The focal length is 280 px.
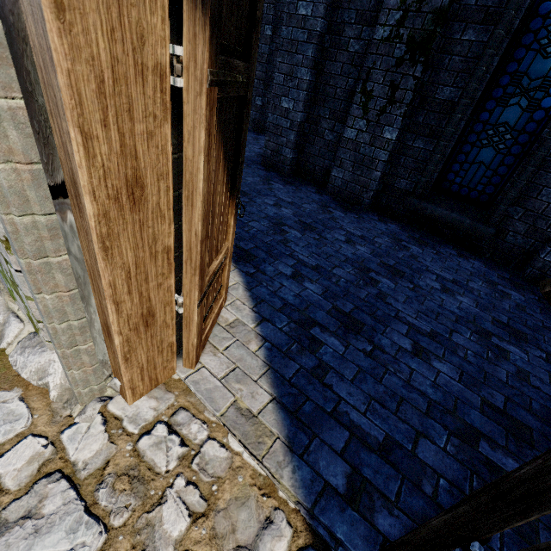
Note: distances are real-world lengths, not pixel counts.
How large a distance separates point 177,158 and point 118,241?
481 mm

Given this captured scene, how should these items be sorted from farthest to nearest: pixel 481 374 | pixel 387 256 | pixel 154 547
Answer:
pixel 387 256, pixel 481 374, pixel 154 547

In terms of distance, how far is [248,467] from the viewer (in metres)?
1.65

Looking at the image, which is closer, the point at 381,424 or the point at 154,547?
the point at 154,547

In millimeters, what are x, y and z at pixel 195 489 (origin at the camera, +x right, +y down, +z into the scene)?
(-439, 1180, 1520)

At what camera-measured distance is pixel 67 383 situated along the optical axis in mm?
1753

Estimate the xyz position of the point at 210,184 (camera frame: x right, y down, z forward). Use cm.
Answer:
(-32, -45, 136)

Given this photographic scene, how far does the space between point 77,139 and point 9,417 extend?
1747 millimetres

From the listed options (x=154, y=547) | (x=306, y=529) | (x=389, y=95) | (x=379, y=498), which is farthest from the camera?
(x=389, y=95)

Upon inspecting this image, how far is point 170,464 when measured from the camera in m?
1.59

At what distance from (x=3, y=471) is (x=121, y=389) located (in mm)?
615

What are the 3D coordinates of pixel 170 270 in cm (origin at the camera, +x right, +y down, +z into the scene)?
(-56, -3, 148)

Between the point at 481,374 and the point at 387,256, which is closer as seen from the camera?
the point at 481,374

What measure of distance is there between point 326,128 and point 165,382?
5793 mm

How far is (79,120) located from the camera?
2.81 ft

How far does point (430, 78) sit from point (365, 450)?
5.50m

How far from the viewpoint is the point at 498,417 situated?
2266mm

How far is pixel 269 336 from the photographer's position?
2.48 metres

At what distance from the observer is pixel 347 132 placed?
17.5 ft

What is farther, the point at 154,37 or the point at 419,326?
the point at 419,326

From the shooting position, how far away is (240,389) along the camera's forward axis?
202cm

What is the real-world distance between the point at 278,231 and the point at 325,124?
3183 mm

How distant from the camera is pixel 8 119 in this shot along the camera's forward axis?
817 millimetres
